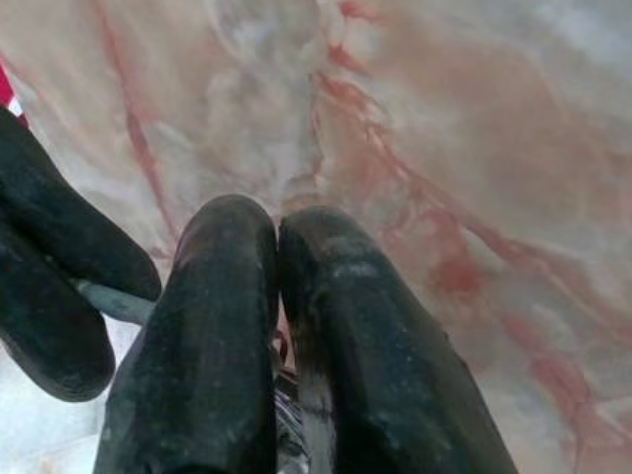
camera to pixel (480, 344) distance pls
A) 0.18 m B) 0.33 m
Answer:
B
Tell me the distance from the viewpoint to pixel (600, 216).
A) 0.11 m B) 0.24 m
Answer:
B
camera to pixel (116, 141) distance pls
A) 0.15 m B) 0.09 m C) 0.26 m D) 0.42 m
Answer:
D
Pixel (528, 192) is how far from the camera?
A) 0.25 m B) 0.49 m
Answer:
A
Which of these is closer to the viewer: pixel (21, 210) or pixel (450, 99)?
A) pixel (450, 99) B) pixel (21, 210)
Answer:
B
